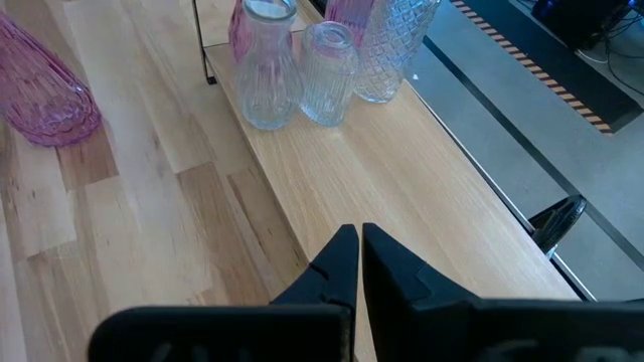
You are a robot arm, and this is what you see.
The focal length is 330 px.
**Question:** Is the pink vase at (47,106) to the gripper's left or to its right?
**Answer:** left

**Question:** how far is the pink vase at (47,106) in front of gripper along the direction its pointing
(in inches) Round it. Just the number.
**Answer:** 8

